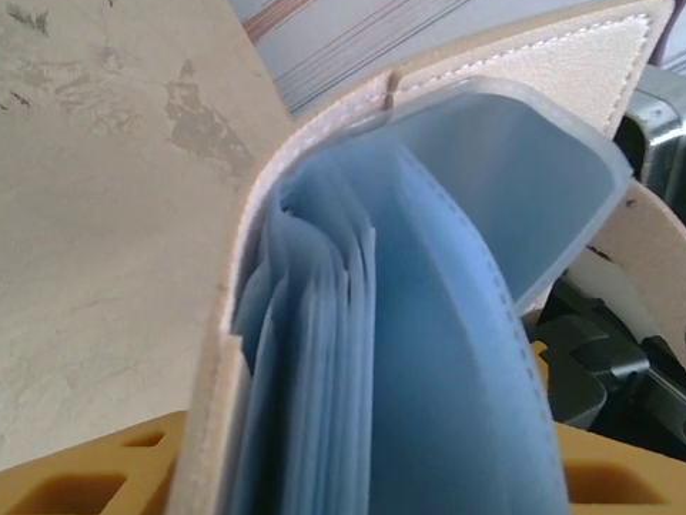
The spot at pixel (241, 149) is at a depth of 54.5 cm.
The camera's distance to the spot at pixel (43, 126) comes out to 35.0 cm.
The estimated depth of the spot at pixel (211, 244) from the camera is 44.9 cm.
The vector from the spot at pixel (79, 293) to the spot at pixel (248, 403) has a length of 30.5 cm.
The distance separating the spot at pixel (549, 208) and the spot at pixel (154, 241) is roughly 34.7 cm.
